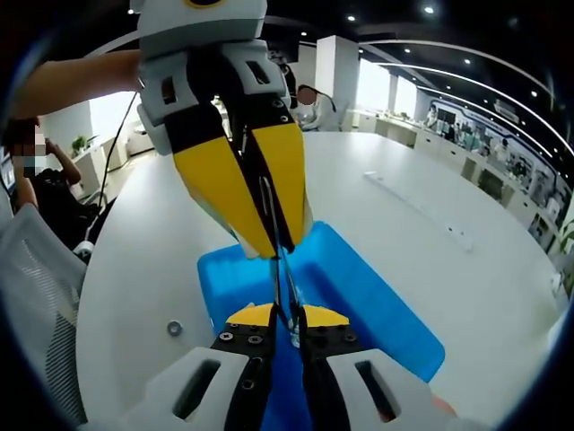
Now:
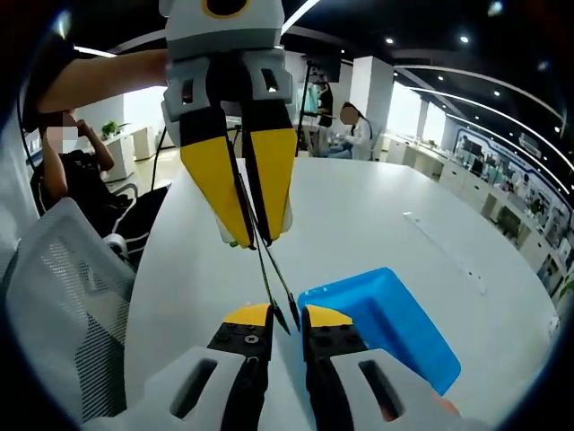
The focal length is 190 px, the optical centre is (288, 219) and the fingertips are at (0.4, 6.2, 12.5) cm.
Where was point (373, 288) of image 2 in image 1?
[313, 252]
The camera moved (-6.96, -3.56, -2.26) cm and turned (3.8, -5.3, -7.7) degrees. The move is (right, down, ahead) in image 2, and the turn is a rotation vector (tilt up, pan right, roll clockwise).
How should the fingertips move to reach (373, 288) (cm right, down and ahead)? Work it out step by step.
In image 1: (313, 252)
Lens distortion: too large to triangulate
Depth by eye ≈ 20.8 cm
Right of the camera ≈ 10.5 cm
Down from the camera ≈ 8.5 cm
Offset = (right, down, depth) − fingertips = (10.5, 8.5, 20.8) − (0.4, 6.2, 12.5) = (10.1, 2.3, 8.3) cm
Between the fingers? no
